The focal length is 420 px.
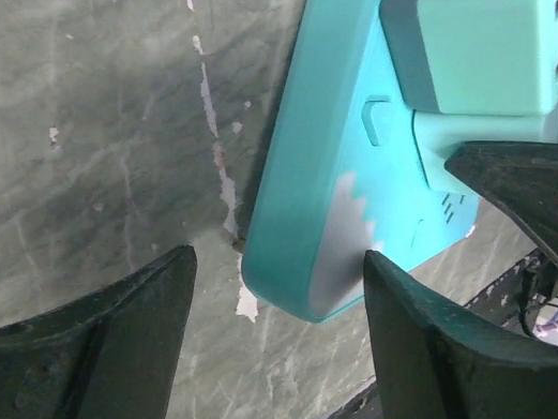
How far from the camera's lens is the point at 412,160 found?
15.5cm

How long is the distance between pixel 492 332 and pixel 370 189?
7.1 cm

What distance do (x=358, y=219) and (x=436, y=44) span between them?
2.29 inches

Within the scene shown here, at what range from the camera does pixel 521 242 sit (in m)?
0.346

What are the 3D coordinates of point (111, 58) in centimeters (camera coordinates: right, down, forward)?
(-4.8, -4.3, 12.2)

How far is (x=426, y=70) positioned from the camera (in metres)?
0.126

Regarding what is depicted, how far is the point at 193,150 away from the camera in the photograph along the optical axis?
14.6 cm

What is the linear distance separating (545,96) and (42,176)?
14.3 centimetres

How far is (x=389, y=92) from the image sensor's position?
0.135 m

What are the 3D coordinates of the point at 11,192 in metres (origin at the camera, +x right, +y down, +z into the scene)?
(-0.075, -0.005, 0.120)

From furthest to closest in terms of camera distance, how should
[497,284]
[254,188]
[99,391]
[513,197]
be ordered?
[497,284] > [254,188] > [513,197] > [99,391]

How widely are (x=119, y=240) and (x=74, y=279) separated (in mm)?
18

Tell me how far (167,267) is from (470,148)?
0.102 meters

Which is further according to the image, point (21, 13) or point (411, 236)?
point (411, 236)

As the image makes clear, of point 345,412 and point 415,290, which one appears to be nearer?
point 415,290

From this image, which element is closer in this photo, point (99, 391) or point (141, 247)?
point (99, 391)

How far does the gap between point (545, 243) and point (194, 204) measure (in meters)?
0.121

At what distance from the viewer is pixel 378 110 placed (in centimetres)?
12.8

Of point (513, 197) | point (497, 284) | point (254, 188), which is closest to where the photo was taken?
point (513, 197)

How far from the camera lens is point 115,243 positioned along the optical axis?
143mm

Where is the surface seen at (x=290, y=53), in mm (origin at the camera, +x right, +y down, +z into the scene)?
(4, -58, 154)

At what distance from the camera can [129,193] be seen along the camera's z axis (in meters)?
0.139

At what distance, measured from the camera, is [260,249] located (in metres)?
0.139
